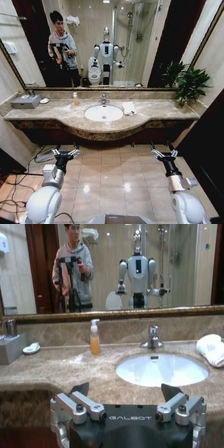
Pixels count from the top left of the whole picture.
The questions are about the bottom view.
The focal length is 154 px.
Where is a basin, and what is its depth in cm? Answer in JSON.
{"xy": [161, 369], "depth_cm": 62.1}
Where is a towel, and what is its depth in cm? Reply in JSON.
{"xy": [216, 350], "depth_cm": 61.3}
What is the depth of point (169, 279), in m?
2.36
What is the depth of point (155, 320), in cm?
83.0
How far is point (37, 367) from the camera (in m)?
0.66
